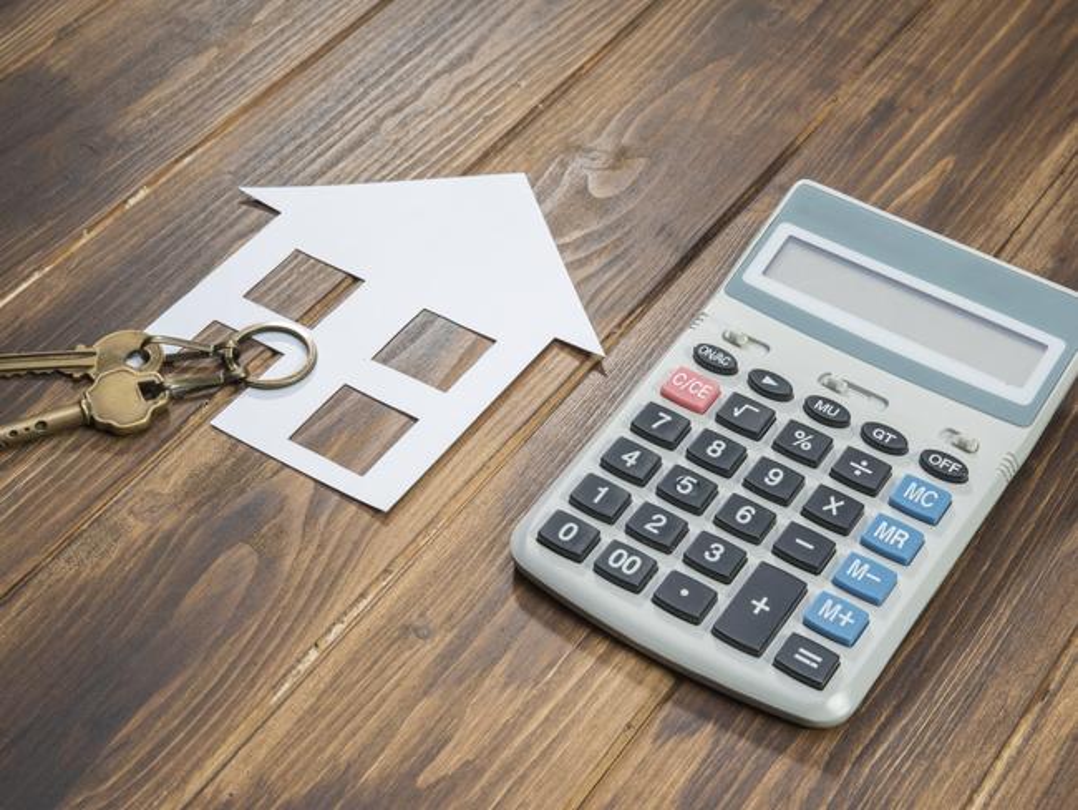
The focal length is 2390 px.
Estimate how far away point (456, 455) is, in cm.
60.8
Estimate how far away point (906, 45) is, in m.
0.71
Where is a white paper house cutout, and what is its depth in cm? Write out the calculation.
Location: (402, 281)
Opposite edges: (150, 331), (554, 248)
Span in the image = sqrt((554 - 150)**2 + (331 - 248)**2) = 412 px
Physical span ~ 11.1 cm
Depth = focal length * physical span / span in the image = 2390 * 11.1 / 412 = 64.4 cm
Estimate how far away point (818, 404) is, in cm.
59.9
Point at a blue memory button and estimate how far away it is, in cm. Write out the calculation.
Location: (864, 578)
Opposite edges: (838, 570), (893, 588)
Span in the image = sqrt((893 - 838)**2 + (588 - 570)**2) = 58 px
Physical span ~ 1.4 cm
Depth = focal length * physical span / span in the image = 2390 * 1.4 / 58 = 57.7 cm
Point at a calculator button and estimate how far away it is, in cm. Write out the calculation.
Location: (758, 609)
Opposite edges: (730, 643), (788, 575)
Span in the image = sqrt((788 - 730)**2 + (643 - 575)**2) = 89 px
Physical span ~ 2.1 cm
Depth = focal length * physical span / span in the image = 2390 * 2.1 / 89 = 56.4 cm
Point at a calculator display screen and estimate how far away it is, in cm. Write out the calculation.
Location: (906, 316)
Opposite edges: (773, 259), (1035, 369)
Span in the image = sqrt((1035 - 773)**2 + (369 - 259)**2) = 284 px
Physical span ~ 7.3 cm
Depth = focal length * physical span / span in the image = 2390 * 7.3 / 284 = 61.4 cm
